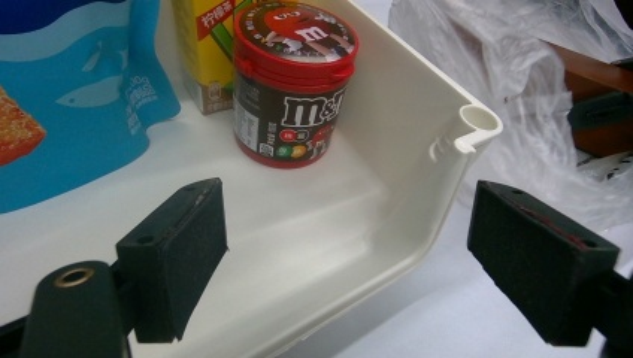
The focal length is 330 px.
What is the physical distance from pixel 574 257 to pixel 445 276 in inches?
4.81

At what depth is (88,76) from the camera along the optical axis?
0.443ft

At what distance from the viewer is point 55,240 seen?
14.9cm

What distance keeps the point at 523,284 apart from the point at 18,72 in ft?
0.572

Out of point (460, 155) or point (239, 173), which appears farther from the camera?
point (239, 173)

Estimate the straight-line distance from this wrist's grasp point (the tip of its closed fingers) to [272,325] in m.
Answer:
0.068

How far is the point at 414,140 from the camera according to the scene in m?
0.173

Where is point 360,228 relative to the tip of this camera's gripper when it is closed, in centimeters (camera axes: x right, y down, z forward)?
(1.5, 2.1, 7.2)

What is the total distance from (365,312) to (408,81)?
0.118 m

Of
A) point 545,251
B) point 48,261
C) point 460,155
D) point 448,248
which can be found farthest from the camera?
point 448,248

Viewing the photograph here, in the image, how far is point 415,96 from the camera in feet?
0.543

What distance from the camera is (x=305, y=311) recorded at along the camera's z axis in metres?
0.136

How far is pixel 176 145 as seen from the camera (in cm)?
19.8

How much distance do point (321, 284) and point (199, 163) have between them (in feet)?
0.330

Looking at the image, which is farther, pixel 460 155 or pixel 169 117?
pixel 169 117

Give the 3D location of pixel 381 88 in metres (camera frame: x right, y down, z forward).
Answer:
(0.036, -0.052, 0.183)

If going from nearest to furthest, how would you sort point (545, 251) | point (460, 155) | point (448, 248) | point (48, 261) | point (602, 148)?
point (545, 251) → point (460, 155) → point (48, 261) → point (448, 248) → point (602, 148)

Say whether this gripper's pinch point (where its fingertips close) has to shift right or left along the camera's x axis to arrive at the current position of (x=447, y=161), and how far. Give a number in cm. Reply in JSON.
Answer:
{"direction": "right", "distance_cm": 4.1}

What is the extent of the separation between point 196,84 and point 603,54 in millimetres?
389

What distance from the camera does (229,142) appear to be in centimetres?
20.7

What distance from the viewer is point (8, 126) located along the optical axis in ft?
0.413

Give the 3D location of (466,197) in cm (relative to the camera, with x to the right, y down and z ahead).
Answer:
(9.7, 1.2, 21.1)

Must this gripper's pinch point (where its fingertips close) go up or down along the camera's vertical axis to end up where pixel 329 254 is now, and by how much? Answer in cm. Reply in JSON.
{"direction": "down", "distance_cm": 3.2}

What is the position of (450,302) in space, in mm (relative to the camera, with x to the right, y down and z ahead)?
(70, 64, 169)

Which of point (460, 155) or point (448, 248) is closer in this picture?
point (460, 155)

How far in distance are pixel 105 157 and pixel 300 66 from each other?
112 mm

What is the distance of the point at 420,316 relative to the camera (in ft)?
0.528
